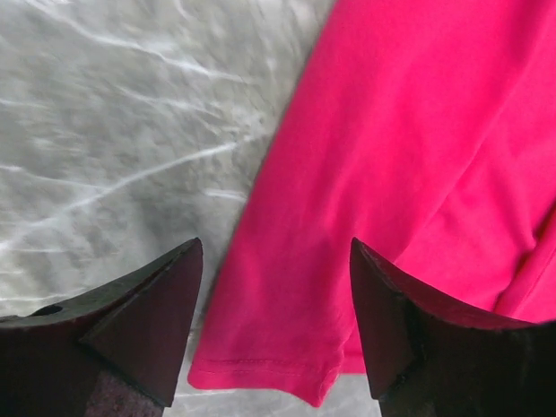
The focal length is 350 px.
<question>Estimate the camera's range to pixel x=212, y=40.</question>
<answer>Roughly 127 millimetres.</answer>
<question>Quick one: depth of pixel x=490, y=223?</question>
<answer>Around 194 millimetres.</answer>
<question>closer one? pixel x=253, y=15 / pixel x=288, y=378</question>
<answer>Pretty sure it's pixel x=253, y=15.</answer>
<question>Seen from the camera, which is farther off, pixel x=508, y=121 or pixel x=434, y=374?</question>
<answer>Farther: pixel x=508, y=121</answer>
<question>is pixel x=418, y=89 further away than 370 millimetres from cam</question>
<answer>no</answer>
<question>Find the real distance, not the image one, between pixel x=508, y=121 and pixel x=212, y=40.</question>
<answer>It's about 144 millimetres.</answer>
